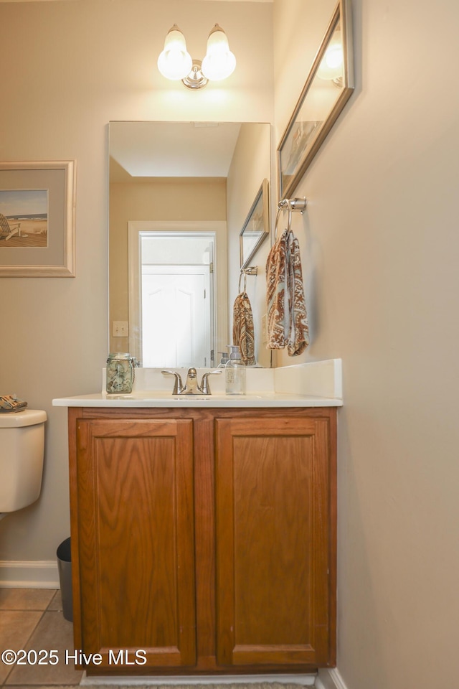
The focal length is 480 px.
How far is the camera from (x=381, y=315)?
3.27 ft

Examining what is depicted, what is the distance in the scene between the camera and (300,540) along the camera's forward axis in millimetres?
1287

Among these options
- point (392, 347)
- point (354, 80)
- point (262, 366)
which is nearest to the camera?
point (392, 347)

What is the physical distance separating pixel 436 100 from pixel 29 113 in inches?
74.1

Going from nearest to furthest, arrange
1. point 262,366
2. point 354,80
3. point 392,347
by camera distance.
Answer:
point 392,347 < point 354,80 < point 262,366

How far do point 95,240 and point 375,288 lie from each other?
141 cm

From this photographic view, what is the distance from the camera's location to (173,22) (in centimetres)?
210

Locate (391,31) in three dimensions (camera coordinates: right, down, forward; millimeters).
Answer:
(314, -609, 927)

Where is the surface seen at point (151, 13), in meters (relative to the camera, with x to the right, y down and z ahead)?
(-0.34, -1.45, 2.09)

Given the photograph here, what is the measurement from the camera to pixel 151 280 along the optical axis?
2018mm

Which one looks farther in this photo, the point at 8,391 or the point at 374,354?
the point at 8,391

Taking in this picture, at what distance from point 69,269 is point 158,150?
638 mm

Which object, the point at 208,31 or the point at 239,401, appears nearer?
the point at 239,401

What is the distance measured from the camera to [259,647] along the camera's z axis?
1289 millimetres

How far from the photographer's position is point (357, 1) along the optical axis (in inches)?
43.7

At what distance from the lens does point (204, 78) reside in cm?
205

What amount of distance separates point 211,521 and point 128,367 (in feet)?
2.49

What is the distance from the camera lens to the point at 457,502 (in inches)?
28.1

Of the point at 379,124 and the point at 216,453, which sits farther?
the point at 216,453

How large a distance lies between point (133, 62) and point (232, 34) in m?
0.45

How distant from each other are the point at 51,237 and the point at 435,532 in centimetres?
185

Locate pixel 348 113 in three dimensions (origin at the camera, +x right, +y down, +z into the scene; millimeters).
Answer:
(290, -566, 1167)

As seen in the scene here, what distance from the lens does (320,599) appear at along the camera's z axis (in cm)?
129
